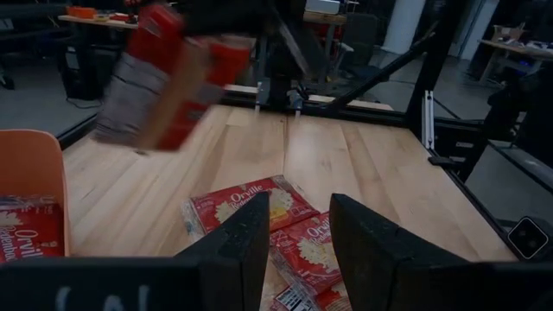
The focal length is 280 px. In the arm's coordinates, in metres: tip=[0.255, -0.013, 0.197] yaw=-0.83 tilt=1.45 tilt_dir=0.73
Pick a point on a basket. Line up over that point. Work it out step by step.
Basket: at (30, 242)
Going straight down, the gripper lands: below the picture
Gap right in the picture ≈ -0.242 m
Gap up in the picture ≈ 0.121 m
Picture right, in the arm's axes = (cos(yaw), sin(yaw)) = (cos(-0.83), sin(-0.83)) = (0.675, -0.738)
Picture up, in the arm's axes = (-sin(yaw), cos(yaw)) = (0.738, 0.675)
Move = gap right × picture right + gap up × picture up = -0.242 × (0.675, -0.738) + 0.121 × (0.738, 0.675) = (-0.074, 0.260) m
Target = tip + move = (0.255, -0.013) + (-0.074, 0.260) = (0.181, 0.247) m
Distance to move = √((-0.074)² + 0.260²) = 0.270 m
Lined up to begin with (within 0.02 m)? 0.270 ≥ 0.02, so no
